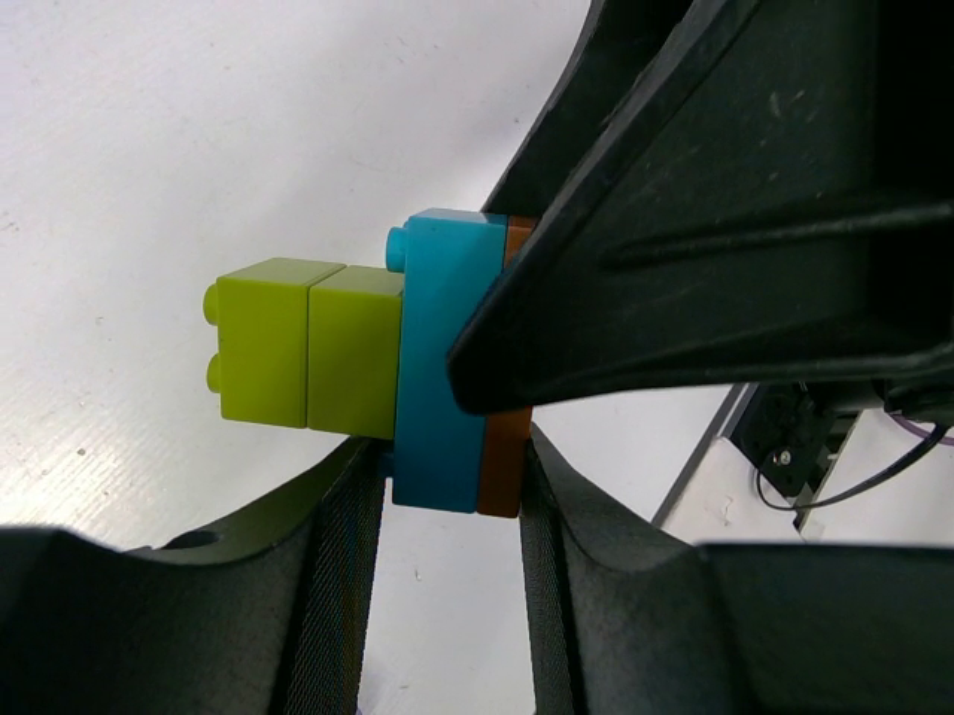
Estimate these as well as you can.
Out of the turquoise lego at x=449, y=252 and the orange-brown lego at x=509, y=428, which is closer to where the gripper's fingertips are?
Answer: orange-brown lego
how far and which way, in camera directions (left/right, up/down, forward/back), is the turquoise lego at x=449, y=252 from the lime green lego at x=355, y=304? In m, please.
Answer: right: 0.019 / up: 0.010 / back: 0.004
